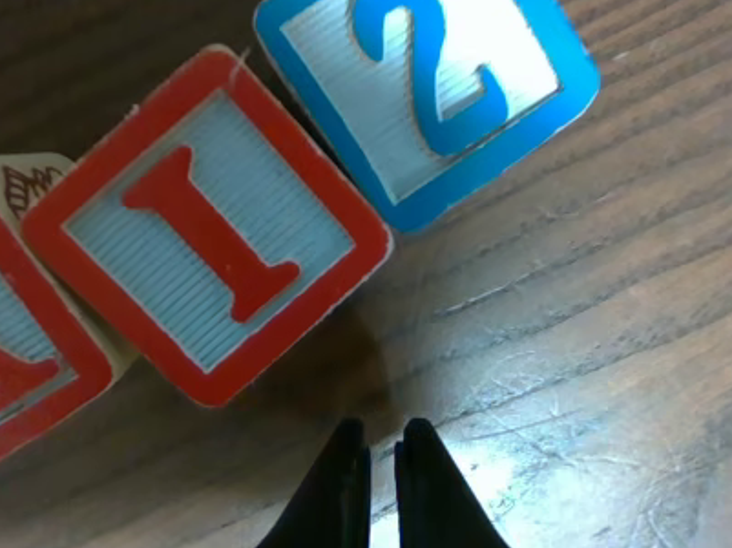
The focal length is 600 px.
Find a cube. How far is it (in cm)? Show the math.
Location: (205, 227)
Edge pixels: (115, 130), (302, 332)
Span in pixels = √((302 - 115)² + (332 - 130)²) = 275 px
True span ≈ 2.9 cm
Distance from the camera = focal length × true span / span in pixels = 600 × 2.9 / 275 = 6.3 cm
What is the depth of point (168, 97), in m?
0.062
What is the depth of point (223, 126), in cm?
6.3
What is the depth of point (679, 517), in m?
0.115
